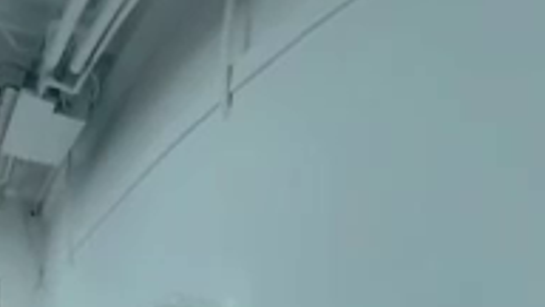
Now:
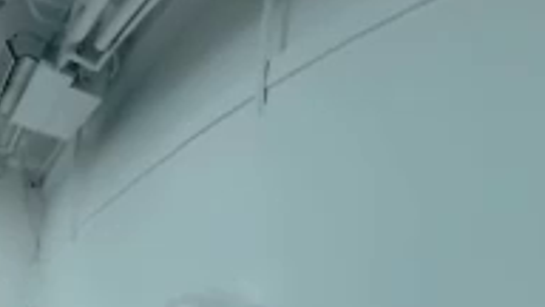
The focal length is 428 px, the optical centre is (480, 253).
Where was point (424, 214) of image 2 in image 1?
[380, 202]
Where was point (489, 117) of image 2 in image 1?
[439, 94]
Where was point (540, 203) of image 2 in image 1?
[495, 178]
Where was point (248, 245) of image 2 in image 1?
[221, 252]
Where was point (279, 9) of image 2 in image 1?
[241, 13]
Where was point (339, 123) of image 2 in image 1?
[297, 119]
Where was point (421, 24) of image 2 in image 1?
[370, 7]
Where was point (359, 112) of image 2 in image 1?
[315, 105]
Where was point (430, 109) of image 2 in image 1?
[381, 93]
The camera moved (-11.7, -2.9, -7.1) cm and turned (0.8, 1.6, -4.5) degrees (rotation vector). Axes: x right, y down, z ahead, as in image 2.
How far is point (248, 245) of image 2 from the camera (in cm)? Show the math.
Match in image 1: (221, 252)
Lens distortion: too large to triangulate
Estimated depth ≈ 142.7 cm
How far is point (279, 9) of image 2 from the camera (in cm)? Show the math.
Match in image 1: (241, 13)
Lens distortion: too large to triangulate
Estimated depth ≈ 163.8 cm
